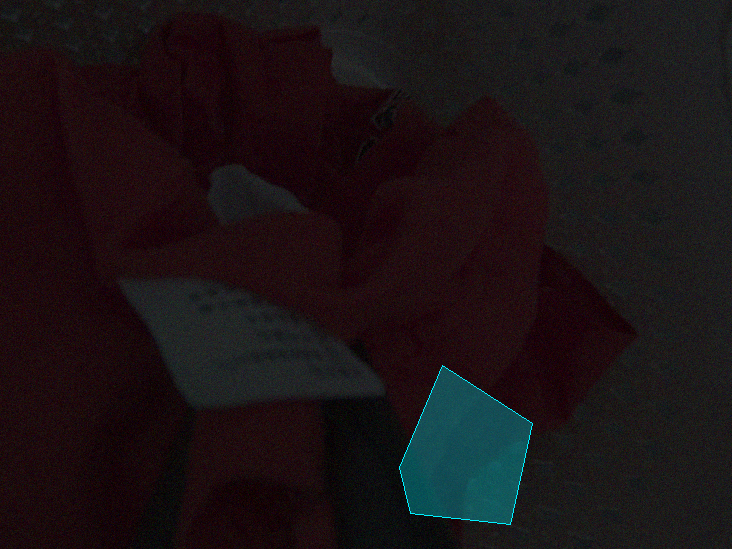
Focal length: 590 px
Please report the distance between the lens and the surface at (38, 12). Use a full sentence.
Relative to the camera, the surface at (38, 12) sits at a depth of 165 mm.
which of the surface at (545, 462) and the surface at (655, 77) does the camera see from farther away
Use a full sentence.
Between the surface at (545, 462) and the surface at (655, 77), the object deeper in the scene is the surface at (545, 462).
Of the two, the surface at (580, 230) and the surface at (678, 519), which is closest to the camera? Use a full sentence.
Of the surface at (580, 230) and the surface at (678, 519), the camera is closer to the surface at (678, 519).
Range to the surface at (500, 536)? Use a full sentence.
The estimated depth of the surface at (500, 536) from the camera is 198 mm.
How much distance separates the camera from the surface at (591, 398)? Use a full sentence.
The estimated depth of the surface at (591, 398) from the camera is 207 mm.
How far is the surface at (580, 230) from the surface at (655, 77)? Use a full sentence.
As the crow flies, the surface at (580, 230) to the surface at (655, 77) is 54 mm.
